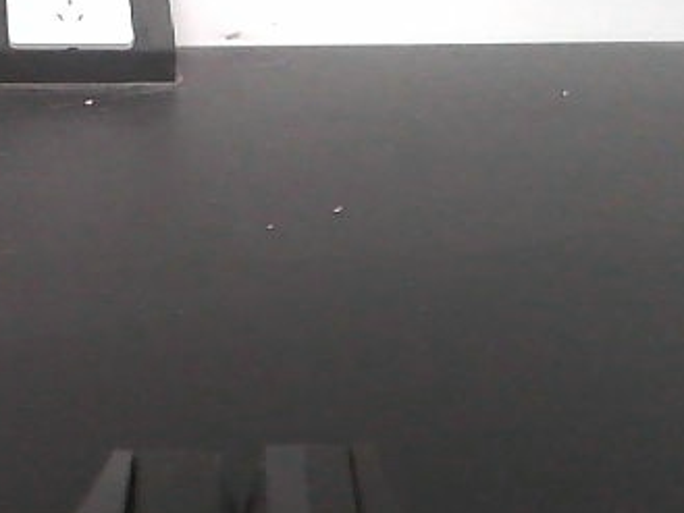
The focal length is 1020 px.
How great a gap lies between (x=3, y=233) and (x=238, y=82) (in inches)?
11.25

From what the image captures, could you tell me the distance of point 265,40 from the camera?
0.831 metres

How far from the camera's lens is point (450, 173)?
629mm

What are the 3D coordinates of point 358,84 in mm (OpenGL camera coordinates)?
(12, 128, -765)

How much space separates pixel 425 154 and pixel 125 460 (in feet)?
1.817

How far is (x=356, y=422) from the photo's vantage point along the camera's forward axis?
1.295 feet

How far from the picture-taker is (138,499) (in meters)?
0.103

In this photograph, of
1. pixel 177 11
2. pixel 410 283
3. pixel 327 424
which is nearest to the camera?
pixel 327 424

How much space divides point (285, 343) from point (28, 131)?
0.279m

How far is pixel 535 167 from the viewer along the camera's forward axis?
0.648 meters

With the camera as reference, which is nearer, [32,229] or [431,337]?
[431,337]

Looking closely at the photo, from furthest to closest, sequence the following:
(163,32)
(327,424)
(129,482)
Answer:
(163,32) > (327,424) > (129,482)

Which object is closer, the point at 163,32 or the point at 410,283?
the point at 410,283

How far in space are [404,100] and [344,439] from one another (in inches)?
15.79

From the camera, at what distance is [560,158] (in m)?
0.666

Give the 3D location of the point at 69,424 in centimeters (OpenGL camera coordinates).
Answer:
(-10.1, -6.3, -37.3)

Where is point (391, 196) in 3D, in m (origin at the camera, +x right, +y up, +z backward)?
(0.028, 0.034, -0.592)

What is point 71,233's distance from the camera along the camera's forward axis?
0.511 meters

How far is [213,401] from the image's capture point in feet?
1.303

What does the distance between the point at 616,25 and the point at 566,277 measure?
46.4cm

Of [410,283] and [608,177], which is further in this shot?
[608,177]

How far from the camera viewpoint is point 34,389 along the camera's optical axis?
0.391 meters

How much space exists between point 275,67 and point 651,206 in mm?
309
